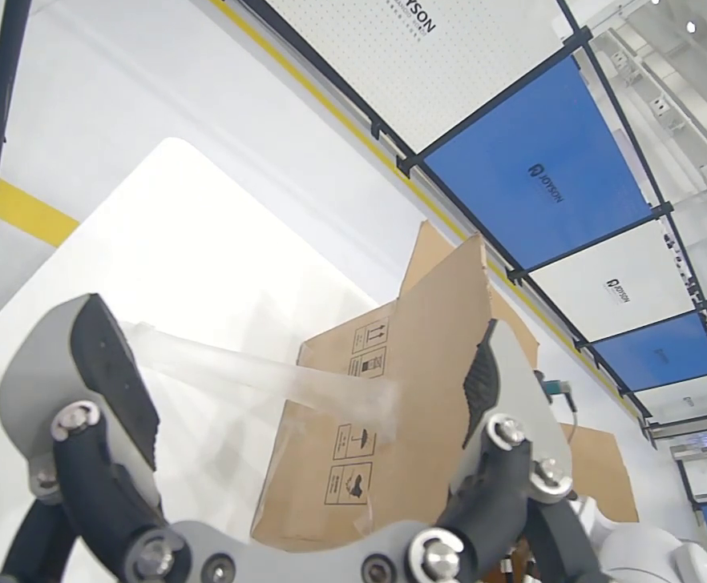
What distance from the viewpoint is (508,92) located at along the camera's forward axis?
2.237 metres

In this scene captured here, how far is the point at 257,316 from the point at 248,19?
6.940 feet

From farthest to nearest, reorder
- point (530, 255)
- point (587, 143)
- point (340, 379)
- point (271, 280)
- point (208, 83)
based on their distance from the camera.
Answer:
point (530, 255) > point (587, 143) > point (208, 83) > point (271, 280) > point (340, 379)

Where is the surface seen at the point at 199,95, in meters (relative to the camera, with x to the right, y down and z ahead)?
(-0.612, -0.788, 1.466)

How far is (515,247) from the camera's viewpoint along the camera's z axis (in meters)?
3.191

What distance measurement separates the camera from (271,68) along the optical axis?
1.928m

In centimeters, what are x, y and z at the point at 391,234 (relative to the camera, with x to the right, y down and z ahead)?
(20.5, -31.3, 216.5)

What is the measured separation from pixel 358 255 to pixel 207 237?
1411 millimetres

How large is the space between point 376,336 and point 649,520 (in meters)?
4.862

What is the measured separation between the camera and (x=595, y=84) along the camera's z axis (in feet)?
7.131

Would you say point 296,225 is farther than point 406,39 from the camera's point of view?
No

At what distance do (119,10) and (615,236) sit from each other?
10.846ft

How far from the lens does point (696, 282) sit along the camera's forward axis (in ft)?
10.717

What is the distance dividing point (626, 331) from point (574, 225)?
1566mm

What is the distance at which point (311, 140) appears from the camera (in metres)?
1.942

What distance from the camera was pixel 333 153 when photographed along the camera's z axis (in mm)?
2057

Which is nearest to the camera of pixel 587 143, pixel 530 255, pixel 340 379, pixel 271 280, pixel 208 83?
pixel 340 379

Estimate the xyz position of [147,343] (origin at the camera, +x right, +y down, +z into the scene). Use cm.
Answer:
(-20.0, 5.0, 34.8)

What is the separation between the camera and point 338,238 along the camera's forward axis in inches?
70.41

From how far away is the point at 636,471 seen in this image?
3.982 meters

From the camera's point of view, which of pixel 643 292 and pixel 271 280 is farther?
pixel 643 292

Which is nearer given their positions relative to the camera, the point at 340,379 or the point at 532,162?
the point at 340,379

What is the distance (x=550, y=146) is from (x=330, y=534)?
8.913ft
